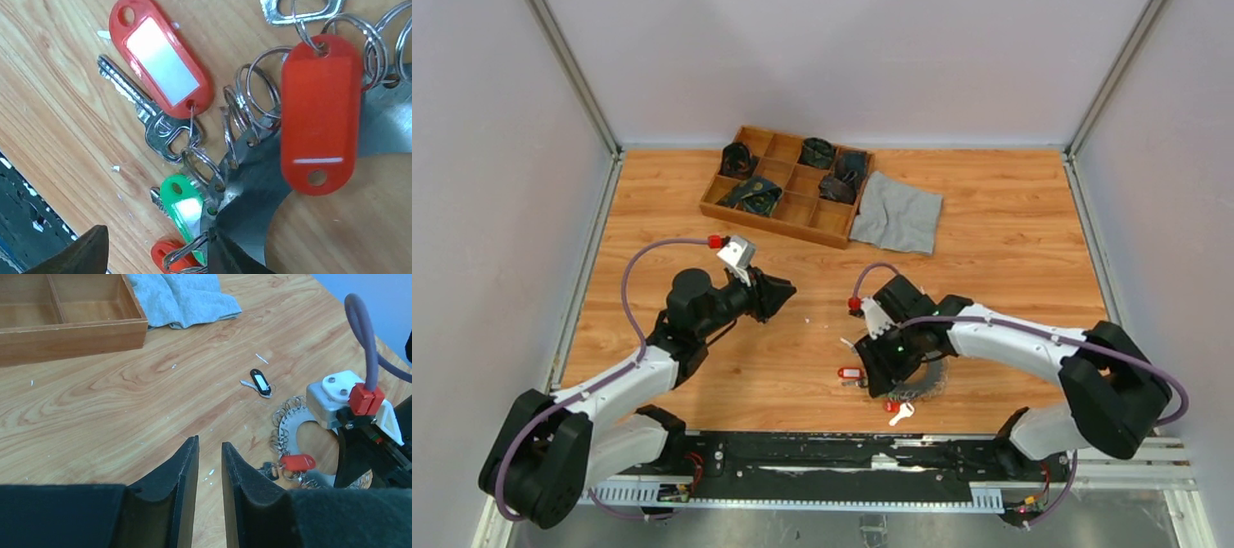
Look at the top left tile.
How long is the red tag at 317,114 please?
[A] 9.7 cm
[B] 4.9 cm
[B] 4.9 cm
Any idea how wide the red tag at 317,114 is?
2.2 cm
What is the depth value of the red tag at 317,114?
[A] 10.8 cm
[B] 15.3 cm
[A] 10.8 cm
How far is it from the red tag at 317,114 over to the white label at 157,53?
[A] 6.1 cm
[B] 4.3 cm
[A] 6.1 cm
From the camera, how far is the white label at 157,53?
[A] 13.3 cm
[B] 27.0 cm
[A] 13.3 cm
